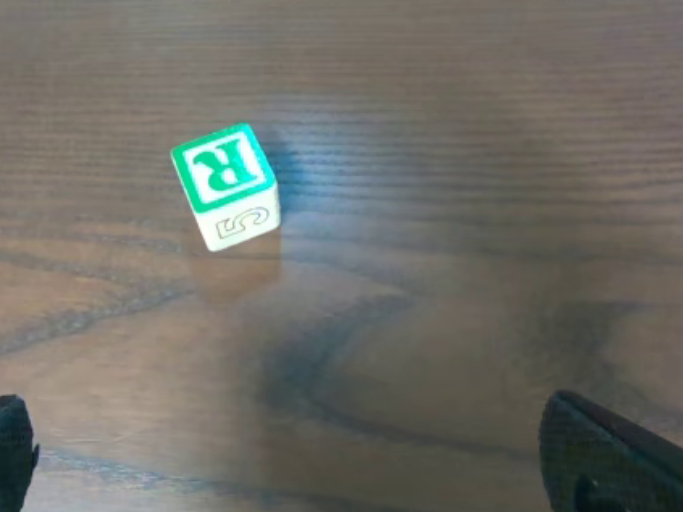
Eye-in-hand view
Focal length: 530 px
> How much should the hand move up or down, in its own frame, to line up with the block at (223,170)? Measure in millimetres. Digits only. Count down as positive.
-19
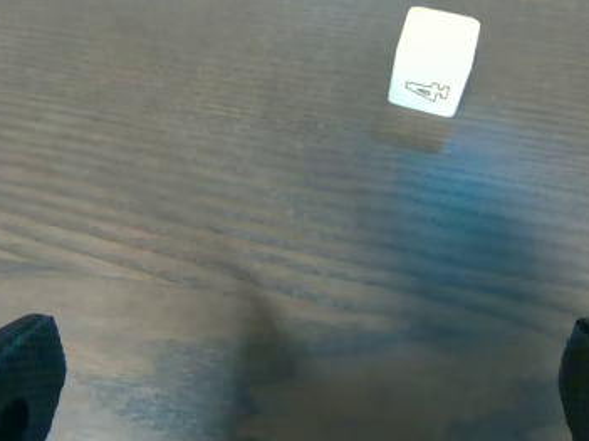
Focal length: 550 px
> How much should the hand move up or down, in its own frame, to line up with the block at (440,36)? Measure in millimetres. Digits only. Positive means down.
-19
